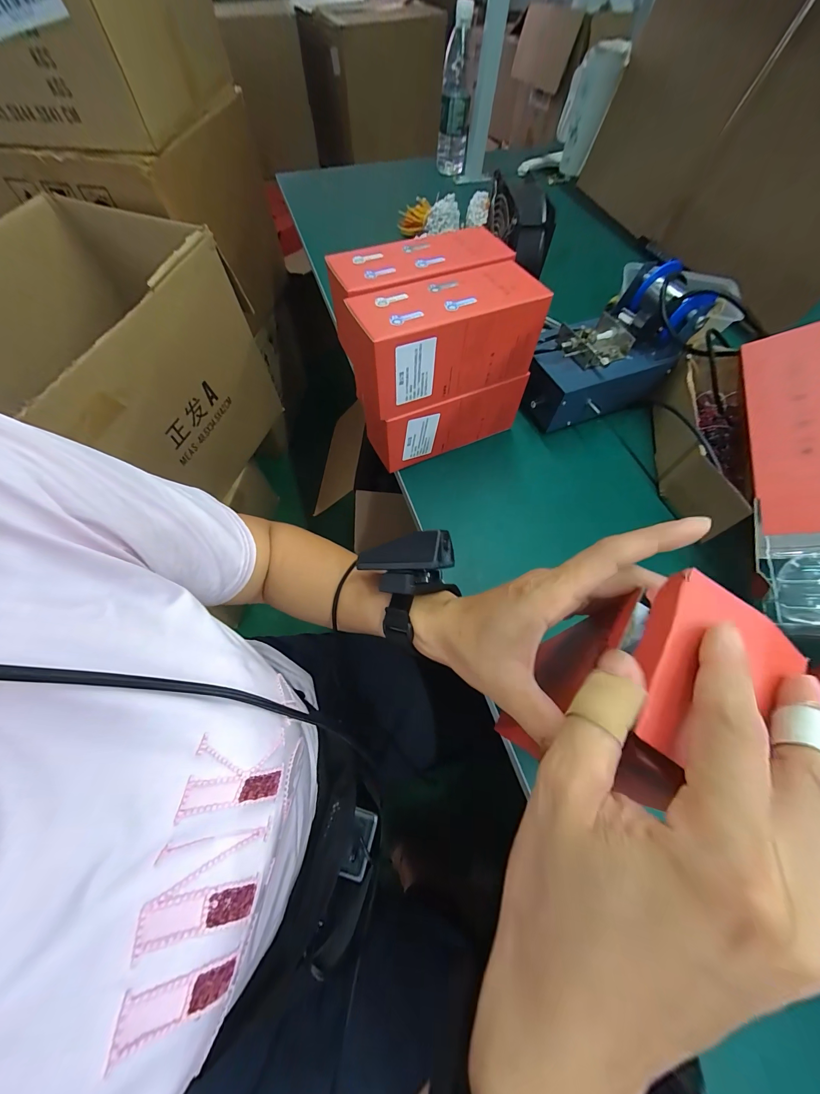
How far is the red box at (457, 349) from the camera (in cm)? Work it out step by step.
Edges: (346, 355), (551, 292)
Physical size: about 22.2 cm
Size in the image = sqrt((551 - 346)^2 + (355 - 292)^2) = 214 px
Focal length: about 350 px
Depth = focal length * physical size / size in the image = 350 * 22.2 / 214 = 36.3 cm
